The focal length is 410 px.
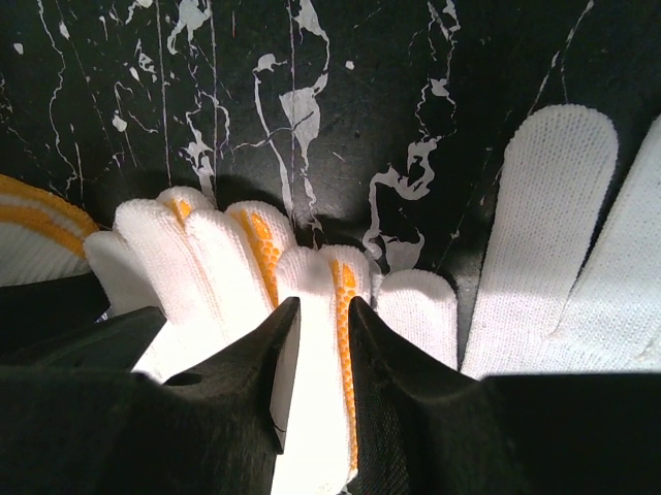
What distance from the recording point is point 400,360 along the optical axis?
87 mm

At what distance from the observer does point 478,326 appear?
15.1 cm

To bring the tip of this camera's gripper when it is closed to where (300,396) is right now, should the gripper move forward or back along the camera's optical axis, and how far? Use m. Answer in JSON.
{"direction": "forward", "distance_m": 0.037}

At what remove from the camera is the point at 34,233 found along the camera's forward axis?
0.186 m

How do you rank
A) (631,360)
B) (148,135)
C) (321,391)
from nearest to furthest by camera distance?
(631,360) < (148,135) < (321,391)

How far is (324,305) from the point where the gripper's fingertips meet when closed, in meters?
0.006

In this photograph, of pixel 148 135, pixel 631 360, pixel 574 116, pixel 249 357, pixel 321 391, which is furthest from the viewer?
pixel 321 391

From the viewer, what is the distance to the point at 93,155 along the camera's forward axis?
0.574 ft

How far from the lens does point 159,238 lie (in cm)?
16.5

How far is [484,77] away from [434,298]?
0.246 ft

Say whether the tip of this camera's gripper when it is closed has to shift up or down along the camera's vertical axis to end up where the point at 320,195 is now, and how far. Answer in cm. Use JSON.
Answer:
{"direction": "up", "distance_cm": 4.1}

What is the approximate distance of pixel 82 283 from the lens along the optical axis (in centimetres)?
18.9

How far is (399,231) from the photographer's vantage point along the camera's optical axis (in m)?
0.148

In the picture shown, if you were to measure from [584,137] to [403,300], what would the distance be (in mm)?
78

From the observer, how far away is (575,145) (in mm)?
112

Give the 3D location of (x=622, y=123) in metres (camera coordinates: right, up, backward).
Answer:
(0.080, 0.035, -0.110)

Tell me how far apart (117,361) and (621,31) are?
0.681ft

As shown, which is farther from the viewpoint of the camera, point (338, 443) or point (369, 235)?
point (338, 443)

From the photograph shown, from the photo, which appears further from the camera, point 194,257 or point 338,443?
point 338,443

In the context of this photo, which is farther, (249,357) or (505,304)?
(505,304)

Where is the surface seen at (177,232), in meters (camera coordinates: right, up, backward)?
(-0.062, 0.008, -0.162)

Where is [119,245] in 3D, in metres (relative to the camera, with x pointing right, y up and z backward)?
(-0.092, 0.003, -0.175)

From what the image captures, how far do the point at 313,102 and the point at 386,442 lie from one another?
10.7cm

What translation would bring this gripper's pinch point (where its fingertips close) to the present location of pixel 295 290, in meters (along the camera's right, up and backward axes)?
(-0.011, 0.005, -0.005)

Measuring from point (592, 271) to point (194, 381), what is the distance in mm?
120

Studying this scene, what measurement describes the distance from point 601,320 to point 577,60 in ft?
0.271

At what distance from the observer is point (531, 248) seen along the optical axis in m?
0.129
